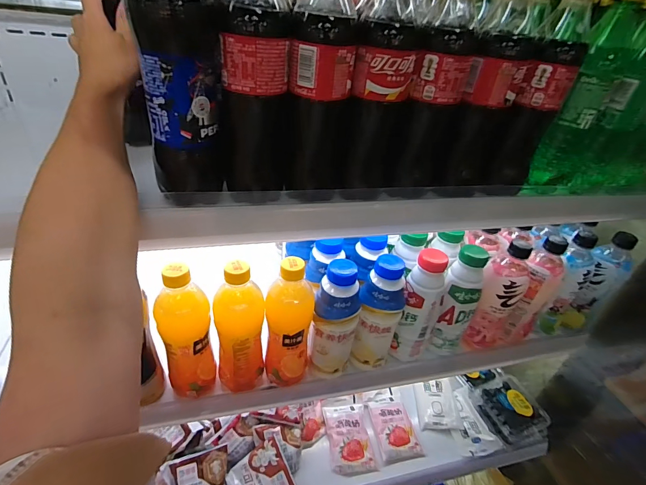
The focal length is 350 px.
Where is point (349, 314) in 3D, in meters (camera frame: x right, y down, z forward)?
(0.035, 0.095, 0.464)

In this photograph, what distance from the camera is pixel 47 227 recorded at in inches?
9.25

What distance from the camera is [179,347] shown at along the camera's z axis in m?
0.423

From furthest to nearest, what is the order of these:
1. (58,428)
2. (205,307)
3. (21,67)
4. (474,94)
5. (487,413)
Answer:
(487,413) > (21,67) > (205,307) > (474,94) > (58,428)

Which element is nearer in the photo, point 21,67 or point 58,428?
point 58,428

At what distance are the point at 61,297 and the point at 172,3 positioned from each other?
0.231 m

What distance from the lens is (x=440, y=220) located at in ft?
1.533

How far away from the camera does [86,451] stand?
17.3 cm

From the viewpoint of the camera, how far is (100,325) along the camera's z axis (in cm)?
23.2

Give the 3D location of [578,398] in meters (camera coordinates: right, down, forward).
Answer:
(0.562, 0.343, 0.776)

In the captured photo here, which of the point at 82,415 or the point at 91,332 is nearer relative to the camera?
the point at 82,415

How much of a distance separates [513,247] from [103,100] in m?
0.529

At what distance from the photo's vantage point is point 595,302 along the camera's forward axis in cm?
60.5

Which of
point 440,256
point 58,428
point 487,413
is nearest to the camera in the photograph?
point 58,428

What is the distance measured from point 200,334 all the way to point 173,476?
14.26 inches

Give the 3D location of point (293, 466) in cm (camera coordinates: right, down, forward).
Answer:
(-5.5, 41.4, 65.3)

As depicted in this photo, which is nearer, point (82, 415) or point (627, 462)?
point (82, 415)

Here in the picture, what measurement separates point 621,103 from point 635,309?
489mm

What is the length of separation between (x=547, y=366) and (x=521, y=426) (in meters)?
0.220

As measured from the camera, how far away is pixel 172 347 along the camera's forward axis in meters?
0.421

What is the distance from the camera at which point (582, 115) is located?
0.416 meters

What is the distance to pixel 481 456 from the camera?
709mm

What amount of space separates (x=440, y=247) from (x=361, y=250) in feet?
0.434
